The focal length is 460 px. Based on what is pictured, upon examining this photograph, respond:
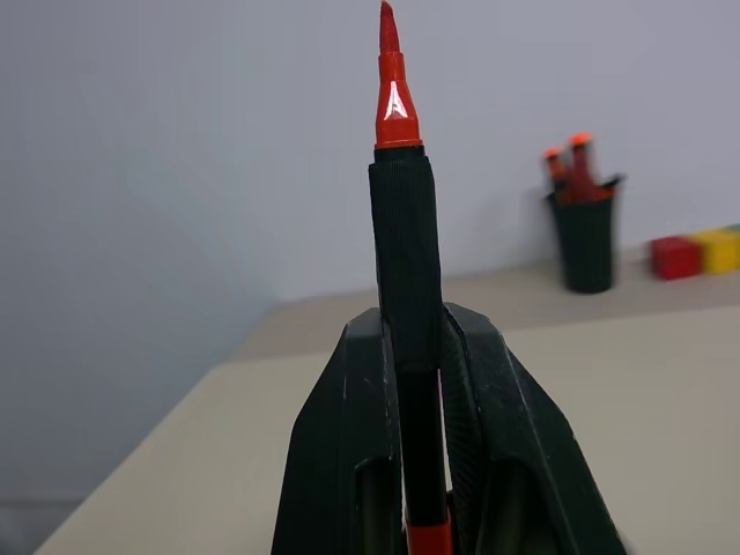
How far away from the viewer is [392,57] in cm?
9.8

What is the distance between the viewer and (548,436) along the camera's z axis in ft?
0.204

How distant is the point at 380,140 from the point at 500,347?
0.159 ft

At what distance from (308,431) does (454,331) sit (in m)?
0.035

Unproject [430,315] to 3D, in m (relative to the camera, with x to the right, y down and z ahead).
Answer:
(0.012, 0.007, 0.094)

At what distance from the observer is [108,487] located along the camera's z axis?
452 millimetres

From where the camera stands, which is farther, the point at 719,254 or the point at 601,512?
the point at 719,254

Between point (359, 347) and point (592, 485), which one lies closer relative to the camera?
point (592, 485)

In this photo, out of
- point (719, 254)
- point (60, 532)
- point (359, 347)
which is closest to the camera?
point (359, 347)

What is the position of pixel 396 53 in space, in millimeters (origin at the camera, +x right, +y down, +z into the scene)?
(5, -49, 98)

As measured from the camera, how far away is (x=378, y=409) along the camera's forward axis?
0.212 feet

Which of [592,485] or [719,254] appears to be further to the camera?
[719,254]

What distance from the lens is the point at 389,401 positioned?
6.6 centimetres

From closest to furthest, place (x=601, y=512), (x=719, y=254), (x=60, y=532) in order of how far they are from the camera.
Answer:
(x=601, y=512) < (x=60, y=532) < (x=719, y=254)

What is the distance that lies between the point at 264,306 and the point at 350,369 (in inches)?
31.33

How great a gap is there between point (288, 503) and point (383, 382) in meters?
0.021

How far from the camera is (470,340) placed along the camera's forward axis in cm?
8.1

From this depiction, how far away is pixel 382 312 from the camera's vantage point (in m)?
0.096

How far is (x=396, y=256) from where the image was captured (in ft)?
0.313

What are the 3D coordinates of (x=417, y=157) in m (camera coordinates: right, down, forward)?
(0.010, -0.025, 0.094)

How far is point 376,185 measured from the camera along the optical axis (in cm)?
9.4

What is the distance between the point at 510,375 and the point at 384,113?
0.059 meters

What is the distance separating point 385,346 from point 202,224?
0.796 m
